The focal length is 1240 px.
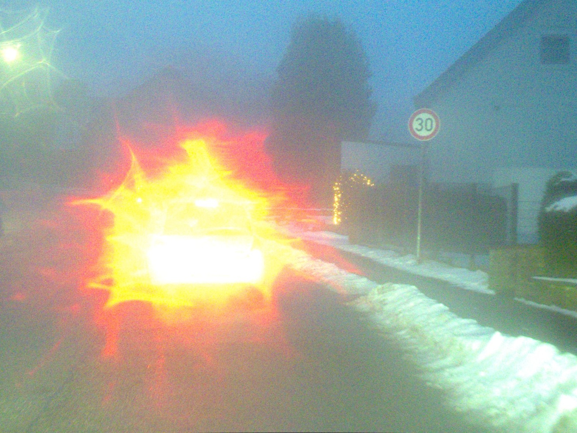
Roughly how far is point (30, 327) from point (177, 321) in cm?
239

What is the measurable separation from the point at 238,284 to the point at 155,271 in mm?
1293

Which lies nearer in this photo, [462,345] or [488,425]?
[488,425]

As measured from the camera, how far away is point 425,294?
14.9 metres

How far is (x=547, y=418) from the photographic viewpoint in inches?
299

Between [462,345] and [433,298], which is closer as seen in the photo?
[462,345]

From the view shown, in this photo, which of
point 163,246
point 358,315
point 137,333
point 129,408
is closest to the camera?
point 129,408

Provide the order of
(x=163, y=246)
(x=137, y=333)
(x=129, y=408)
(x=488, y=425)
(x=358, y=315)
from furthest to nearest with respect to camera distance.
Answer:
(x=163, y=246) → (x=358, y=315) → (x=137, y=333) → (x=129, y=408) → (x=488, y=425)

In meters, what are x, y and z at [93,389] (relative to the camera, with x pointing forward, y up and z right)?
(9.57, -1.33, -1.51)

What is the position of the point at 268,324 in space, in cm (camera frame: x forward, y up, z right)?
(1425, -123, -23)

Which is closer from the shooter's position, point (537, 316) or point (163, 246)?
point (537, 316)

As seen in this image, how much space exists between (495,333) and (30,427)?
473 cm

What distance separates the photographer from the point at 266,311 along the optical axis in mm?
15830

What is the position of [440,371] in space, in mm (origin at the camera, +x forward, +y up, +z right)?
(10326, -1289, 1272)

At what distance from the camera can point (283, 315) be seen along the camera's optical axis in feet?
49.9

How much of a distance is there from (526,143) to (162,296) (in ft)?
81.8

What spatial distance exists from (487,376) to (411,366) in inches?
50.5

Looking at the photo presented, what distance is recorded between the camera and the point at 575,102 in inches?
1525

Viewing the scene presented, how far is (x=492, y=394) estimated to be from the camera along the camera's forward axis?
28.7 ft

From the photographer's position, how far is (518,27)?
3882 centimetres

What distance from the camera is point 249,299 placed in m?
16.1

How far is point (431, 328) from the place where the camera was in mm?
12557

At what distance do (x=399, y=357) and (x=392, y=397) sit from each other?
204 cm
